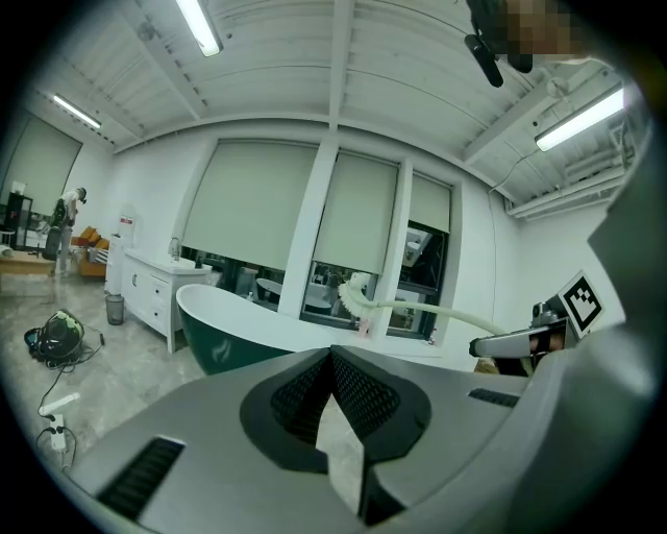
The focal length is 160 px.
Estimate the camera's range to the spot at pixel [215, 277]. 1.67 m, roughly.
Can you tell if the spot at pixel [355, 253] is more than 4 m away from the camera? Write 1 for yes and 0 for no. 0
What depth does the camera see the spot at pixel [289, 341] at? 1.35 m or so.
Taking 0.71 m as the threshold, is the spot at pixel [371, 309] beyond it from the camera? Write 1 for yes and 0 for no. 0
depth of the spot at pixel [389, 217] The spot at pixel [389, 217] sits about 1.68 m away.
How far apart are the spot at pixel [439, 348] and the spot at pixel [371, 309] in real space, point to point? Around 1.83 m, point to point.
the depth at the spot at pixel [453, 275]? 1.57 m, roughly.
For the log: distance between the spot at pixel [215, 277] and the spot at pixel [355, 253]? About 1.71 m.
